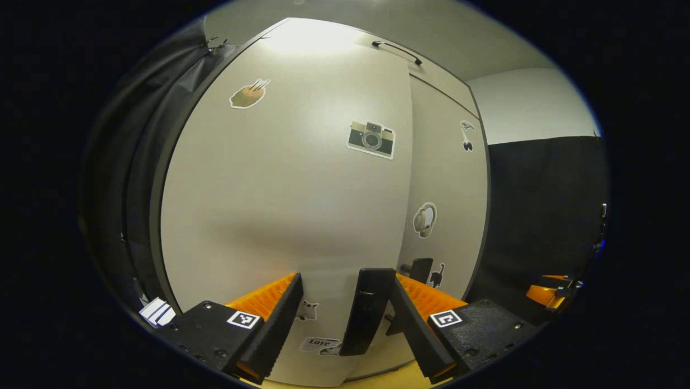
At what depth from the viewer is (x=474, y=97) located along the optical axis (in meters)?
0.31

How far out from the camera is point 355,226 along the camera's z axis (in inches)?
5.69

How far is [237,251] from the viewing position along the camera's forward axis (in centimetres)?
11.8

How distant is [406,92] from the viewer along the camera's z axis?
17.0cm

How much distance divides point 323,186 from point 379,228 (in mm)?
62

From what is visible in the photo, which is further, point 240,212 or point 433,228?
point 433,228

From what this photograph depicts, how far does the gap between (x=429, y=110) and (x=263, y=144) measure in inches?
9.60

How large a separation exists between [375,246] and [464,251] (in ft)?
0.65

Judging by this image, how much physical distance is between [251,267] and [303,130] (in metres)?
0.14

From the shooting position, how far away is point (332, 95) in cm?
14.6

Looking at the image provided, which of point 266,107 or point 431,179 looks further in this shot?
point 431,179

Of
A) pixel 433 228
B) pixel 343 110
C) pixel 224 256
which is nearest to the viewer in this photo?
pixel 224 256

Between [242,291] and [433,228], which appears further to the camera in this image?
[433,228]

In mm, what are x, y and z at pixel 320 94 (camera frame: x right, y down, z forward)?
(-22, -107, 143)

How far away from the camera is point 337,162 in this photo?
14.4 centimetres

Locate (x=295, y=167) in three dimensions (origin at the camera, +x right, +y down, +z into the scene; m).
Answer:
(-0.039, -0.024, 0.135)

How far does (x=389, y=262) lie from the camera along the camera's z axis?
151 mm

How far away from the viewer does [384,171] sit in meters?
0.15

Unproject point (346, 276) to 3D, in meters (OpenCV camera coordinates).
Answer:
(0.002, 0.081, 0.140)

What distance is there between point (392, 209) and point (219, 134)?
171mm

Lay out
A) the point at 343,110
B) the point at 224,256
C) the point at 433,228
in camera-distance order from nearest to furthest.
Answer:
the point at 224,256 → the point at 343,110 → the point at 433,228

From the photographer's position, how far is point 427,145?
21.6 cm

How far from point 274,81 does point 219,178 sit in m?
0.12
